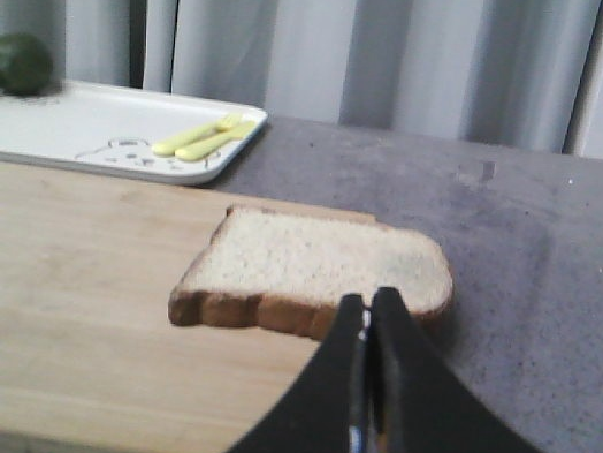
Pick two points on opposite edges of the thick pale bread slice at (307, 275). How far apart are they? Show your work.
Actual size ≈ 13.6 cm
Endpoints: (192, 264), (451, 290)
Size in the image = √((451 - 192)² + (290 - 264)²) = 260 px
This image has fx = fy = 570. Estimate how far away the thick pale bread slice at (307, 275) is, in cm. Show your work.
Depth = focal length × actual size / size in the image = 570 × 13.6 / 260 = 29.8 cm
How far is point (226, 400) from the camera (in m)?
0.228
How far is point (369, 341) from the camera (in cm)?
9.1
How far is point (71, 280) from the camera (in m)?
0.292
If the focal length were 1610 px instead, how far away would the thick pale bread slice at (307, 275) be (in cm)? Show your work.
Depth = focal length × actual size / size in the image = 1610 × 13.6 / 260 = 84.2 cm
